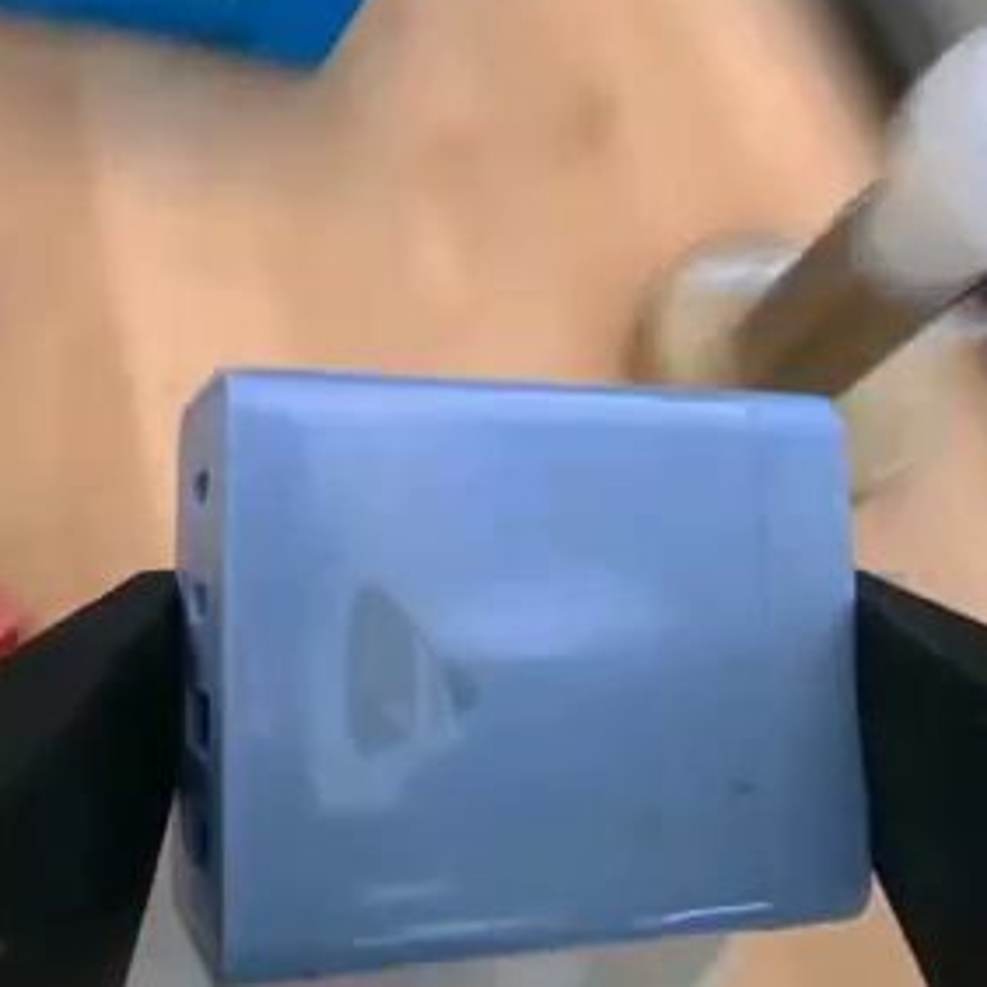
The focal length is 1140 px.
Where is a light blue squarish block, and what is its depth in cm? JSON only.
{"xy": [523, 666], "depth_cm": 8.7}
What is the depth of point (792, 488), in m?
0.10
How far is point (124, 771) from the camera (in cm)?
8.4
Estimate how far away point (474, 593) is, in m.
0.09
